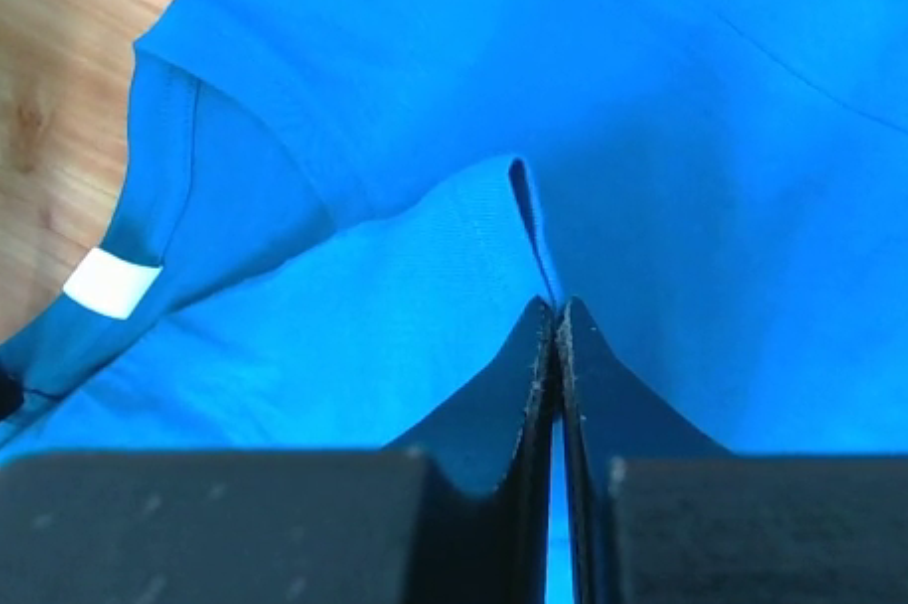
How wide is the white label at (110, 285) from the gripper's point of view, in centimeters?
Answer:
2.3 cm.
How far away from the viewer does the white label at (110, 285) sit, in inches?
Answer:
10.3 in.
